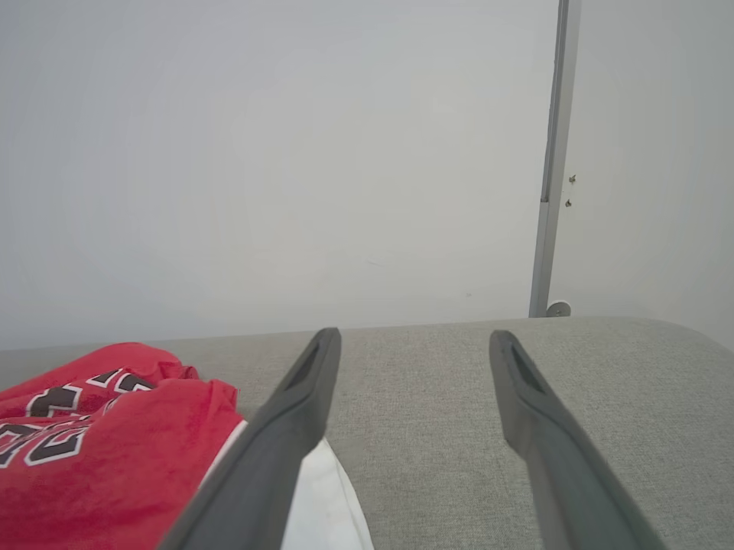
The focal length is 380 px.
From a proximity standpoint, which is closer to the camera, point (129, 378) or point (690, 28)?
point (129, 378)

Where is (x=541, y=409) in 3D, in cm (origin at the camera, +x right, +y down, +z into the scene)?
(3.6, 2.8, 7.4)

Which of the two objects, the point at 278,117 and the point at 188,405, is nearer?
the point at 188,405

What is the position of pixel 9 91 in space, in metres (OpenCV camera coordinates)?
(-0.436, -0.225, 0.485)

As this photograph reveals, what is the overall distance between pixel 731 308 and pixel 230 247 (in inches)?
36.18

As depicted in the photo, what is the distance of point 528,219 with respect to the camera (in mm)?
534

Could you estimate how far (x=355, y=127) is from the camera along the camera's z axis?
49.1cm

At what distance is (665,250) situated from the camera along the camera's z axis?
0.61 meters

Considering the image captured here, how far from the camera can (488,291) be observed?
0.59m

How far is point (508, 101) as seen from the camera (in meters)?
0.47

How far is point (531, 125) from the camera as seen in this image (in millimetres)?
477

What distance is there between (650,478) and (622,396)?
0.08 m

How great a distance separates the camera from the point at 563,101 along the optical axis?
0.50m

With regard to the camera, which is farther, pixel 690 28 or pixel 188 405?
pixel 690 28

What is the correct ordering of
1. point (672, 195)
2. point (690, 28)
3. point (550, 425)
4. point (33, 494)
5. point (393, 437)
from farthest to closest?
point (672, 195), point (690, 28), point (393, 437), point (33, 494), point (550, 425)

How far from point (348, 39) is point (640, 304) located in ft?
2.18

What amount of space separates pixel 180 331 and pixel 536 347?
0.54 metres

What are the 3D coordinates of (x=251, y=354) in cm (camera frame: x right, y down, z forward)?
(-11.6, 8.1, 39.8)

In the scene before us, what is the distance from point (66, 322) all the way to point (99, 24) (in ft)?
1.43

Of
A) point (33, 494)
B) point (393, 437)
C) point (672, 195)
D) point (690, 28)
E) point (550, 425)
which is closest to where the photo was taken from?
point (550, 425)

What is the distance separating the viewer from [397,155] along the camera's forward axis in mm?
504

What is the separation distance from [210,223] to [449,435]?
44.3cm

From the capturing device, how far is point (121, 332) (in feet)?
2.09
